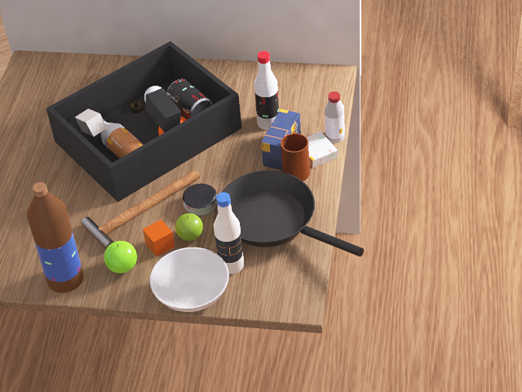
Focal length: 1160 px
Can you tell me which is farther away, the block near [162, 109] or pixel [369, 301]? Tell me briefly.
Pixel [369, 301].
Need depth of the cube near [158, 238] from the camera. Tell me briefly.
2.76 metres from the camera.
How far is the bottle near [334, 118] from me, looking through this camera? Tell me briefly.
2.96 metres.
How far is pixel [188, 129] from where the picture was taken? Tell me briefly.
Close to 2.95 metres.
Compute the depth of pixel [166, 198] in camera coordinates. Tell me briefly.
Estimated at 2.92 metres.
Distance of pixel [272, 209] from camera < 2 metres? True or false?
false
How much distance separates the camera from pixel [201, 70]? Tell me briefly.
Roughly 3.08 metres.
